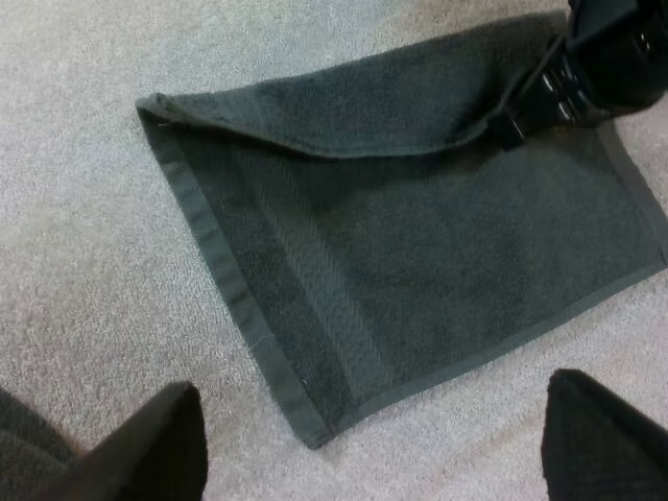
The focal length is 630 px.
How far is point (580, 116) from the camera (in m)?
0.327
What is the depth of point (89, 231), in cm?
39.6
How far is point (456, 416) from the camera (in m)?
0.392
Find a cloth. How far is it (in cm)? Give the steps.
Location: (383, 251)
Opposite edges: (347, 65), (494, 357)
Apparent span = sqrt((494 - 347)^2 + (357 - 65)^2) = 327 px
Real span: about 21.5 cm
Depth = focal length * real span / apparent span = 630 * 21.5 / 327 = 41.4 cm
